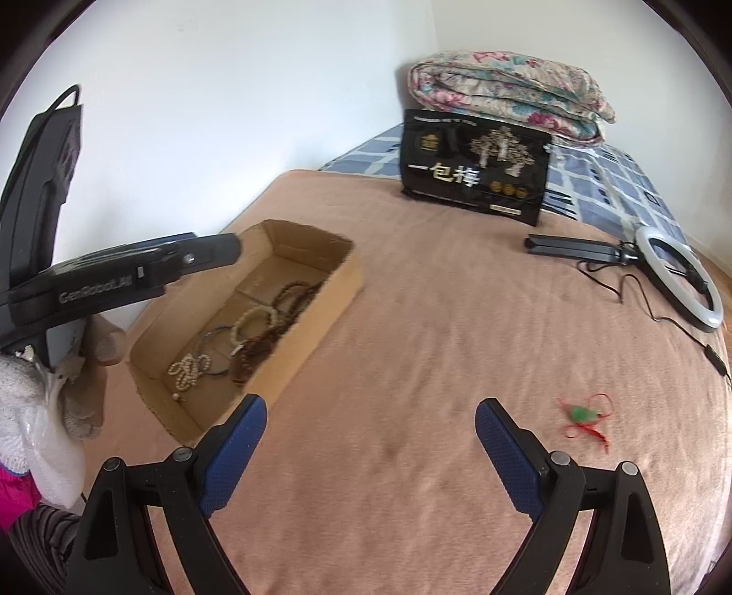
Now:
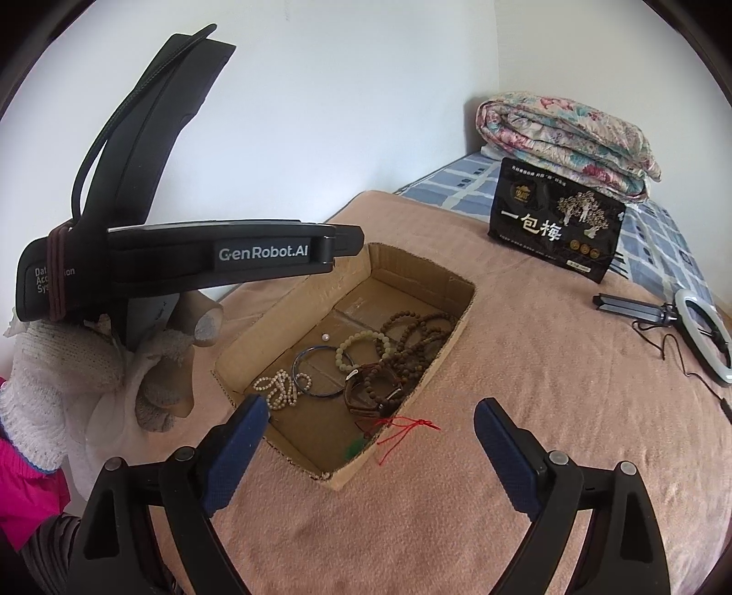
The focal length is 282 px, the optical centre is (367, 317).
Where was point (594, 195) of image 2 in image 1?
[511, 130]
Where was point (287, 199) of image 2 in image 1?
[203, 195]
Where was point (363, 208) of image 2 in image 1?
[282, 189]
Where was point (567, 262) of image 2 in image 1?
[491, 206]
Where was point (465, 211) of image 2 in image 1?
[387, 174]
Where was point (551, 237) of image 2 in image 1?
[468, 182]
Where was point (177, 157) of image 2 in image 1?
[95, 181]
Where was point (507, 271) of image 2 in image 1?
[418, 226]
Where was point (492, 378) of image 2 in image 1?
[384, 340]
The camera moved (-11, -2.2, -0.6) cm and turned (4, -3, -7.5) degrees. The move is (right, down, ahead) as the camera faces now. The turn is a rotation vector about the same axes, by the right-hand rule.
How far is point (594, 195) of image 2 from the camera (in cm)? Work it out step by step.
Same point in image 1: (511, 130)
Lens distortion: too large to triangulate
Estimated depth ≈ 30.9 cm
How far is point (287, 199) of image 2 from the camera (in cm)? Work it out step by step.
Same point in image 1: (203, 195)
Lens distortion: too large to triangulate
Estimated depth ≈ 46.3 cm
